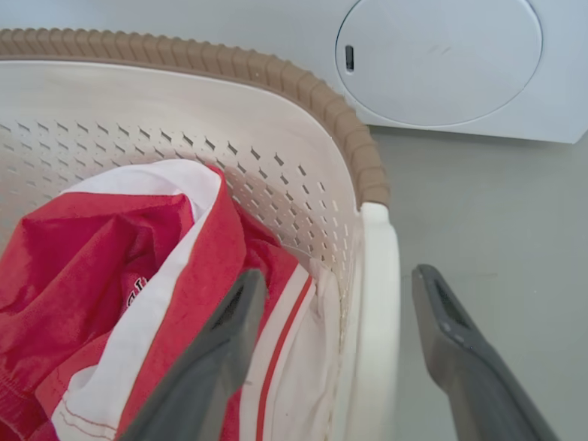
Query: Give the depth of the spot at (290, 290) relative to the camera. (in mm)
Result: 203 mm, roughly.
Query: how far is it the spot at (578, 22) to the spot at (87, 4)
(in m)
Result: That's roughly 0.269 m.
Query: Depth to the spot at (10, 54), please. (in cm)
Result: That's 18.5 cm.
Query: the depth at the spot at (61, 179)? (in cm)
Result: Approximately 24.7 cm.
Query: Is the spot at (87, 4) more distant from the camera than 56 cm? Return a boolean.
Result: False
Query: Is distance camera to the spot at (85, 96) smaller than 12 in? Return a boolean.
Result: True
